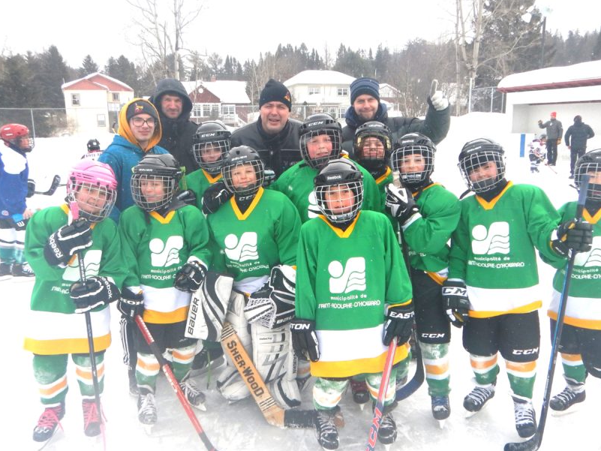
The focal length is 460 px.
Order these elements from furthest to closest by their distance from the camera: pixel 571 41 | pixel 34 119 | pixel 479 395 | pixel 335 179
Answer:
pixel 571 41, pixel 34 119, pixel 479 395, pixel 335 179

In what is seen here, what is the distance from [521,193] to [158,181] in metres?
2.11

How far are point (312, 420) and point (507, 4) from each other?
3586 centimetres

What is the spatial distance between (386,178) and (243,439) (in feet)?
6.20

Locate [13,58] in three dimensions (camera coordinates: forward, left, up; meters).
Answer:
(27.83, 17.03, 9.89)

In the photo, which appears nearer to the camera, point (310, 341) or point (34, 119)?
point (310, 341)

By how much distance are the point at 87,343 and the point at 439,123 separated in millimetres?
2849

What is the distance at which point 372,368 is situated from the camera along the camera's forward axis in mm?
2489

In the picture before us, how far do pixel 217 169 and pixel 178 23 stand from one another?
12894mm

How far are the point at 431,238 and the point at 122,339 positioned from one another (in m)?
2.06

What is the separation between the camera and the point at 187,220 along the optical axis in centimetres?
286

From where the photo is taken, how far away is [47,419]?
2698 millimetres

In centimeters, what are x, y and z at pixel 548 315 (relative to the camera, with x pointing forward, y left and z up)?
(284, -154, -56)

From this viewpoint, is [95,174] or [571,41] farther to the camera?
[571,41]

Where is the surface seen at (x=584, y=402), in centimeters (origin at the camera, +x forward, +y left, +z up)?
(291, -182, -113)

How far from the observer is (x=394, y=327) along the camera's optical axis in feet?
8.07

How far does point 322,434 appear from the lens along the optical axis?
257 centimetres

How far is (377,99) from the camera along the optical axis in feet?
11.8

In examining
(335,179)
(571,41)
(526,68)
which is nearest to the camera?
(335,179)

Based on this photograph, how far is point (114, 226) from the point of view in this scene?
2739 mm

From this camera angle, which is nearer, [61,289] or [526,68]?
[61,289]

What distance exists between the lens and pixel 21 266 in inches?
238

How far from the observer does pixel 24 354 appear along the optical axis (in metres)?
3.78
